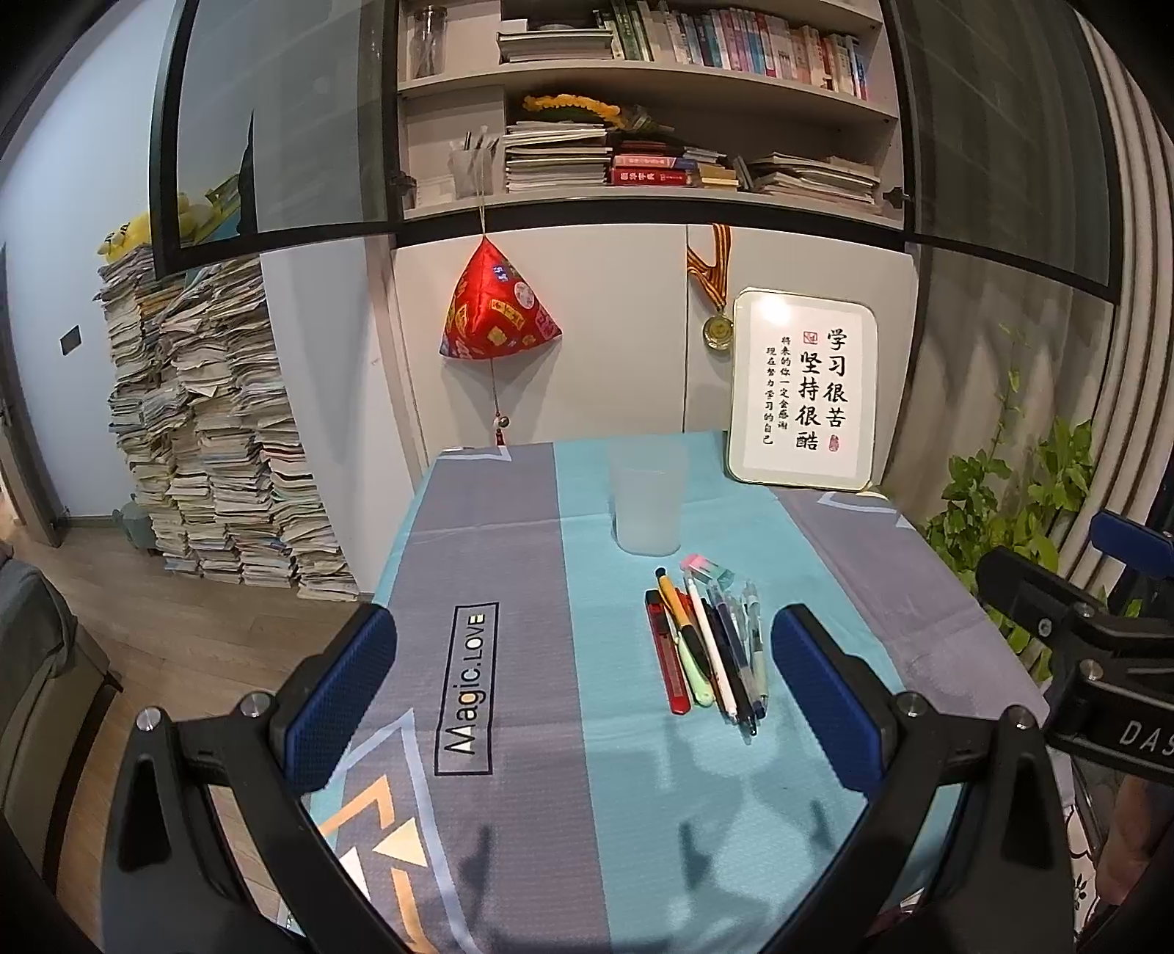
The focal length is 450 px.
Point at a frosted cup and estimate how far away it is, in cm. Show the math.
Position in the image: (650, 488)
Endpoints: (613, 496), (682, 496)
Size in the image = 682 - 613 = 69 px
Physical size ~ 6.3 cm
Depth = focal length * physical size / size in the image = 450 * 6.3 / 69 = 41.1 cm
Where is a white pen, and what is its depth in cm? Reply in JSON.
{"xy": [698, 607], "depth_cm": 35.0}
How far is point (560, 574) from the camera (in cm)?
40.9
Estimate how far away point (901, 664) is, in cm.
27.8
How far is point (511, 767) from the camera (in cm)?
24.4
